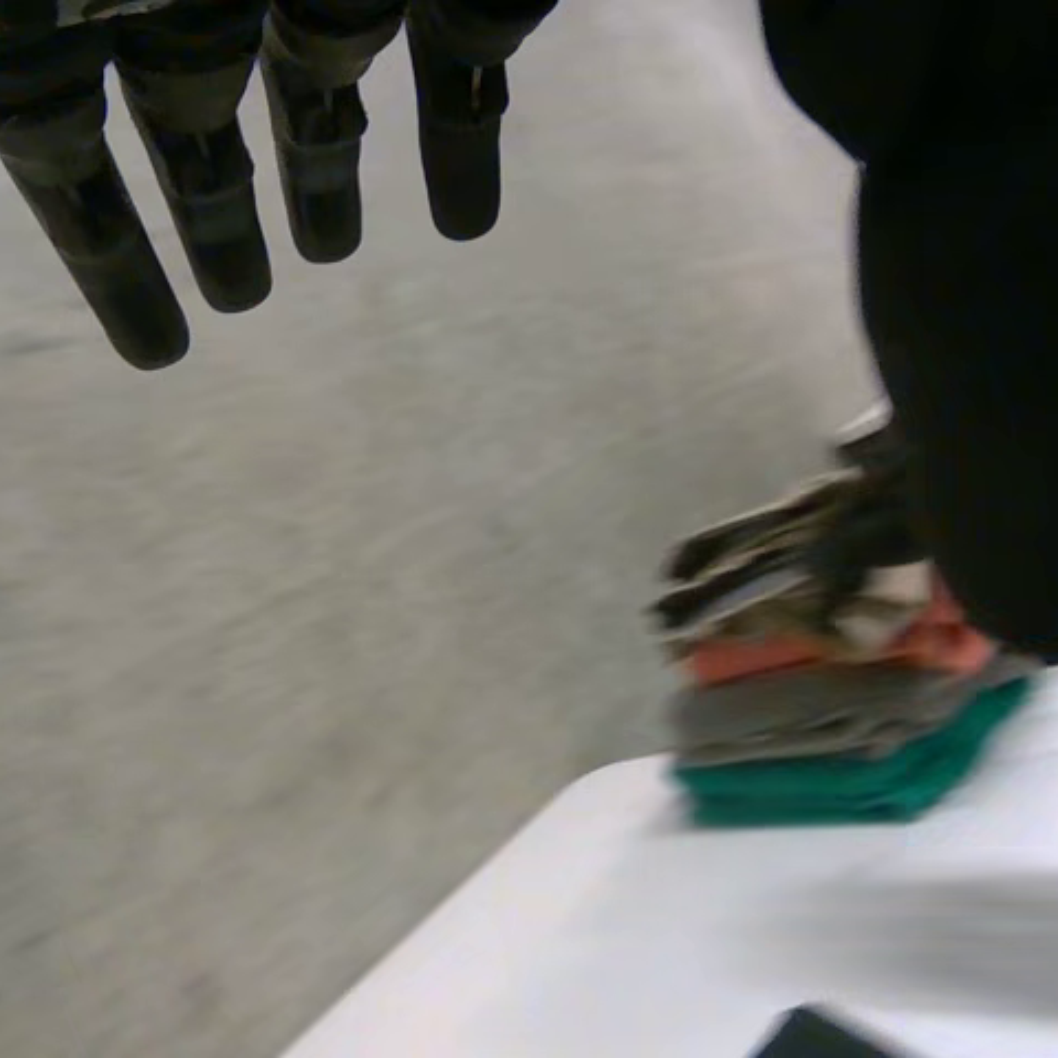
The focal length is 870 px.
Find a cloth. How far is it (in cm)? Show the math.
Location: (807, 792)
Endpoints: (692, 816), (983, 745)
Apparent span = √((983 - 692)² + (816 - 745)²) = 300 px
Real span ≈ 20.3 cm
Distance from the camera = focal length × real span / apparent span = 870 × 20.3 / 300 = 58.9 cm
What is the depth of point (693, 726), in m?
0.61
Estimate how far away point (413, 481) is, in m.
0.90
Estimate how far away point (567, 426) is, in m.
1.10
